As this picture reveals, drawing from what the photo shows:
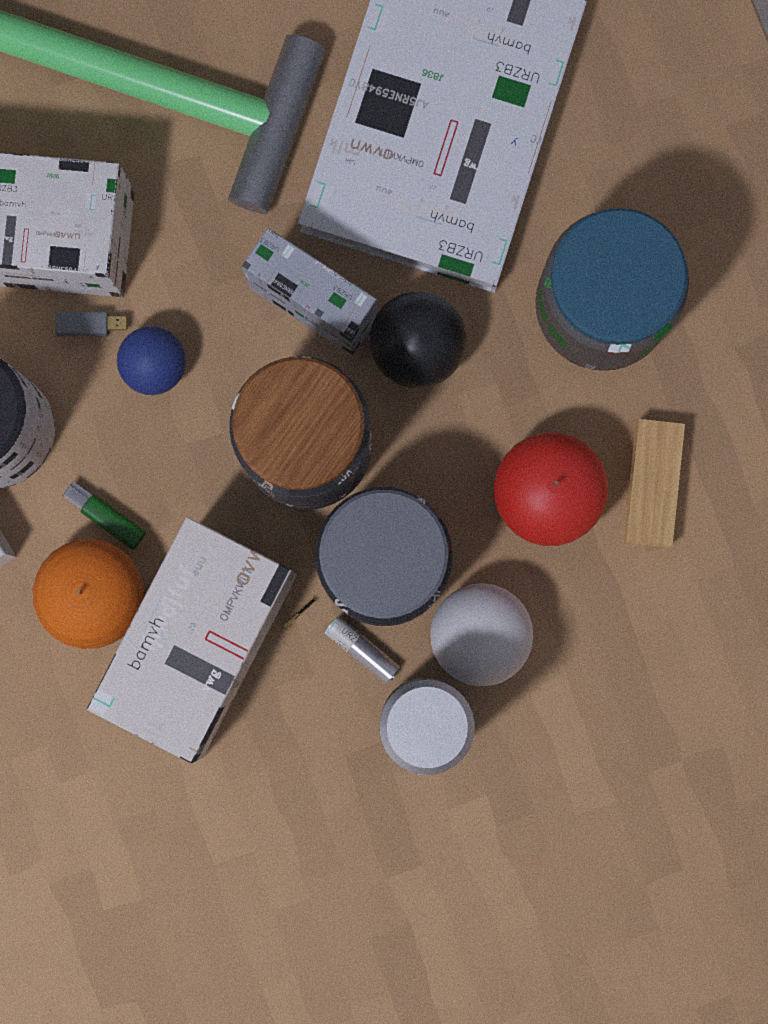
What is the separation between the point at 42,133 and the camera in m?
1.28

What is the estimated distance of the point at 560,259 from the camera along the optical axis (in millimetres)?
1173

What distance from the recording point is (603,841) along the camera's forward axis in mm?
1247

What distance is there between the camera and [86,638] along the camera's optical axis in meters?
1.21

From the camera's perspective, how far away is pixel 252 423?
44.83 inches

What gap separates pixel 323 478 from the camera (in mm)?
1136

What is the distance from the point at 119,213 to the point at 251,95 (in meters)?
0.12

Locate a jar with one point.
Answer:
(384,556)

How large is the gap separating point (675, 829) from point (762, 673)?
11.1cm

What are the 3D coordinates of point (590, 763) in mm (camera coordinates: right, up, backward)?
(128, -156, -1251)

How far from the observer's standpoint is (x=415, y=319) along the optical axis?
1.21 m

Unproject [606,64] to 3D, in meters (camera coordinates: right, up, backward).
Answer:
(0.142, 0.285, -1.284)

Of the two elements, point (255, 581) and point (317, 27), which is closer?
point (255, 581)

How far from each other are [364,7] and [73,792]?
0.53 meters

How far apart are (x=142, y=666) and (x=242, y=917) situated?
0.589 feet

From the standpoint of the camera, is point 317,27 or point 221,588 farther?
point 317,27

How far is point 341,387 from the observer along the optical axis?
1.14 meters
